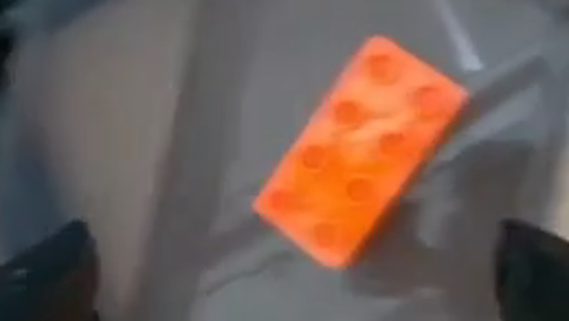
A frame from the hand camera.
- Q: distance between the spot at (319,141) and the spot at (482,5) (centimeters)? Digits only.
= 7.0
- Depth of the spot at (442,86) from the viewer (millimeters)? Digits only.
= 204
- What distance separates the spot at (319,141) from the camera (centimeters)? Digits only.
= 21.3
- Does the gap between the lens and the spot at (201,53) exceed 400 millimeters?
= nope
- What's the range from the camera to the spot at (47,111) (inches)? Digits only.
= 10.3
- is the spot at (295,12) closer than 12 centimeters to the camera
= nope
